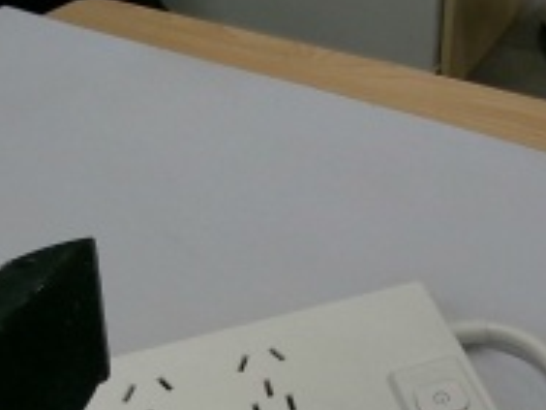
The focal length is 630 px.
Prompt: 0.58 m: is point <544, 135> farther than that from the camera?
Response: no

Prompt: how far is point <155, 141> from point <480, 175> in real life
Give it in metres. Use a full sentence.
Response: The actual distance between point <480, 175> and point <155, 141> is close to 0.207 m.

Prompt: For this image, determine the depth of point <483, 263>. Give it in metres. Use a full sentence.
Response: Point <483, 263> lies at roughly 0.306 m from the camera.

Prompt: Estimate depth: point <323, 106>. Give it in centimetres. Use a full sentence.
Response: The range from the camera to point <323, 106> is 43.7 cm.

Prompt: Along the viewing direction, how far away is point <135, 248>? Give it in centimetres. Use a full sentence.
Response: The camera sees point <135, 248> at a depth of 34.0 cm.

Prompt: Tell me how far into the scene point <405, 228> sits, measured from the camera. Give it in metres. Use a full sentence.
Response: From the lens, point <405, 228> is about 0.332 m away.

